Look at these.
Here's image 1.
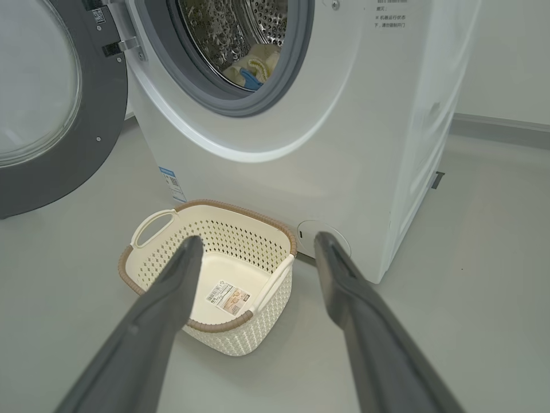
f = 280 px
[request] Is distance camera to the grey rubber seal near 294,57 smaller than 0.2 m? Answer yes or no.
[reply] No
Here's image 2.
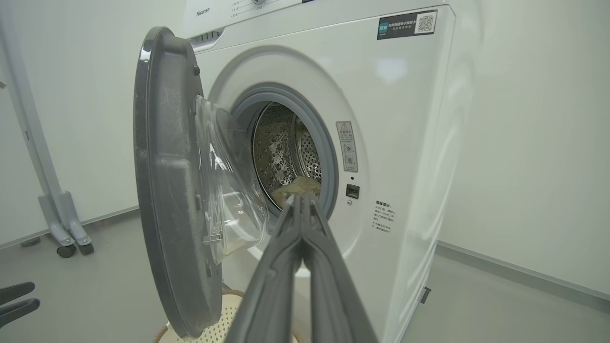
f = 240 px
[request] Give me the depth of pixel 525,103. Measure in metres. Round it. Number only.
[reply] 0.60
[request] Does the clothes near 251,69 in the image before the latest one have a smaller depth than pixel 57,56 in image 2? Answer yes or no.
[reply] Yes
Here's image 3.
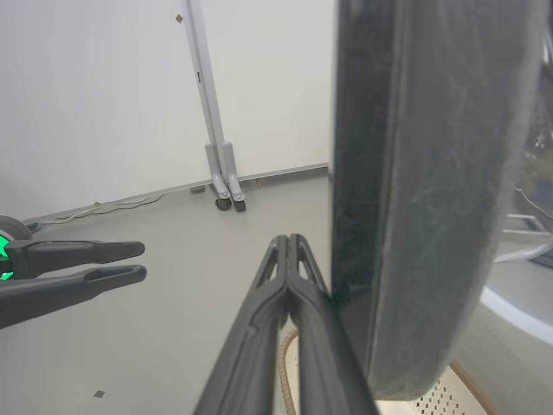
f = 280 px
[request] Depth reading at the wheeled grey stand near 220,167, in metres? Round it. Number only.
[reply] 1.16
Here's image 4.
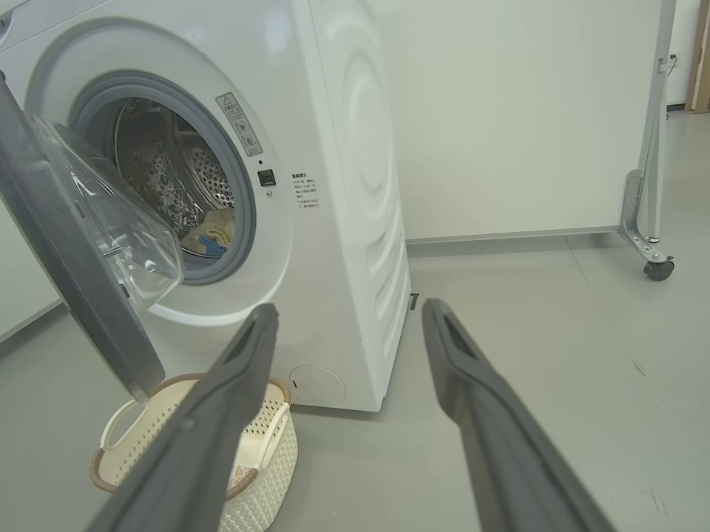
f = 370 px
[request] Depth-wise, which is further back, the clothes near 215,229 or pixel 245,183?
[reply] clothes near 215,229
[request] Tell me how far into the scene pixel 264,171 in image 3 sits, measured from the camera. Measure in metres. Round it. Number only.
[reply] 1.25
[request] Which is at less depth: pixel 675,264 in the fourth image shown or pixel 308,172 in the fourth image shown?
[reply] pixel 308,172 in the fourth image shown
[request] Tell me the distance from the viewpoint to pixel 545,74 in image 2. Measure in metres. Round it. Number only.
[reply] 0.56
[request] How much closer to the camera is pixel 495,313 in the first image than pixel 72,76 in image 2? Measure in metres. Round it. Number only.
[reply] 0.43
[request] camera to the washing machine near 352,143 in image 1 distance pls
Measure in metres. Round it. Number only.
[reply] 0.35
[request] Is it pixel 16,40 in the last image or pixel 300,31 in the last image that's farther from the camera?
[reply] pixel 16,40 in the last image
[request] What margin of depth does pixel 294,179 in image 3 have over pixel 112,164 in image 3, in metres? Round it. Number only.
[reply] 0.30
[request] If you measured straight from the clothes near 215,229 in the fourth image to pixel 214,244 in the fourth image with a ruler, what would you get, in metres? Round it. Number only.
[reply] 0.03
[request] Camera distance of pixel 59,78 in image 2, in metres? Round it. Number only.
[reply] 0.86
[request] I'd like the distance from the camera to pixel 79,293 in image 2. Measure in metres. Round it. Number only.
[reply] 0.70
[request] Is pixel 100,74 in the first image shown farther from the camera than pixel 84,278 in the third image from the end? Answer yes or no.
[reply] No
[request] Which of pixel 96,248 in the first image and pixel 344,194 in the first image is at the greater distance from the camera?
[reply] pixel 96,248 in the first image
